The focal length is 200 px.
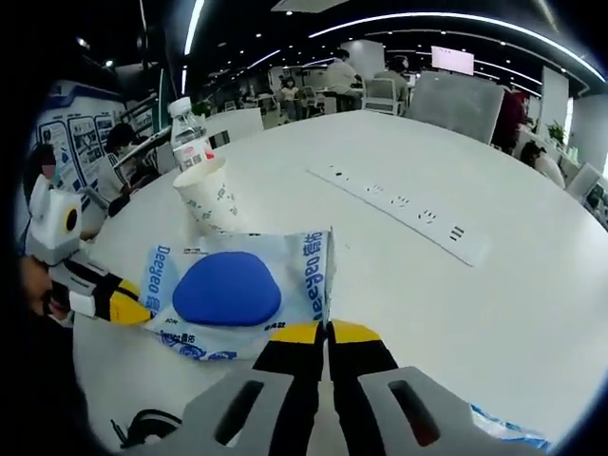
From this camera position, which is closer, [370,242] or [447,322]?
[447,322]

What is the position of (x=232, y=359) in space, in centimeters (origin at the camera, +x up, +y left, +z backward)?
(-9.8, 6.9, -12.2)

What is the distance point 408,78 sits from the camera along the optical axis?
8.695ft

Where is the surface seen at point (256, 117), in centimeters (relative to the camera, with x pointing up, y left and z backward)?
(136.8, 77.7, -200.3)

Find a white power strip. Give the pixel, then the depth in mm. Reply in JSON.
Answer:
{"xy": [398, 209], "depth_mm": 250}

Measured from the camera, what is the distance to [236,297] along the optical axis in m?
0.16

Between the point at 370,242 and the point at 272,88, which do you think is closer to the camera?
the point at 370,242

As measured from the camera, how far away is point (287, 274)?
6.83 inches

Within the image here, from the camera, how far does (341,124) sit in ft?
2.09

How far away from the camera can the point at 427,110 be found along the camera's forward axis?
28.97 inches

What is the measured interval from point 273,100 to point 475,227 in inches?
218.93

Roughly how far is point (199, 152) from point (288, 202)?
0.486ft

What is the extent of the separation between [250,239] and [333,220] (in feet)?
0.33

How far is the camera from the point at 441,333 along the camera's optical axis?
0.419 feet

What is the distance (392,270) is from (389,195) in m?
0.13

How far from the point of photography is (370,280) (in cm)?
17.6

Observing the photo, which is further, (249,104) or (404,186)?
(249,104)

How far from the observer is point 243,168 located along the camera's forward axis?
404 millimetres
